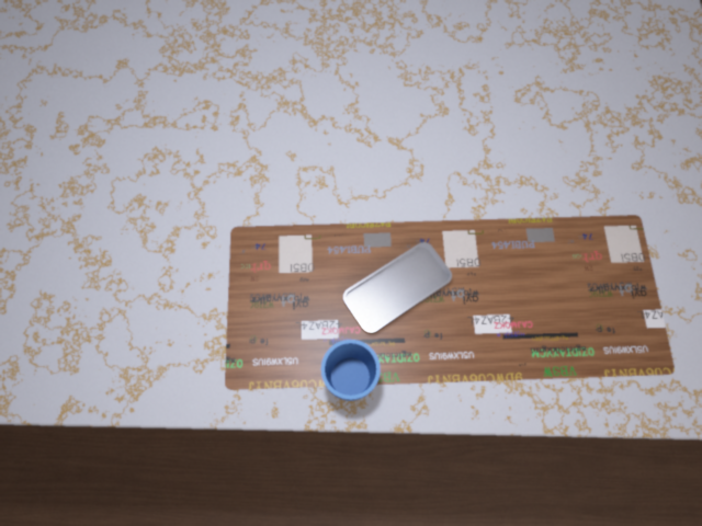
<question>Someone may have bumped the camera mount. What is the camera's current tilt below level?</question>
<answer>roughly 71°</answer>
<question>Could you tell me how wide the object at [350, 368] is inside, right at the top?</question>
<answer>roughly 6 cm</answer>
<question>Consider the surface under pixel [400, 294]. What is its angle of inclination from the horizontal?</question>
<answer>roughly 0°</answer>
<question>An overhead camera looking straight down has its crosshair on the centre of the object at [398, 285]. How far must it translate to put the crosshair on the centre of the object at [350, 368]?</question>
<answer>roughly 14 cm</answer>
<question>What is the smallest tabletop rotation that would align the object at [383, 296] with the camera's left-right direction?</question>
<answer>roughly 34°</answer>
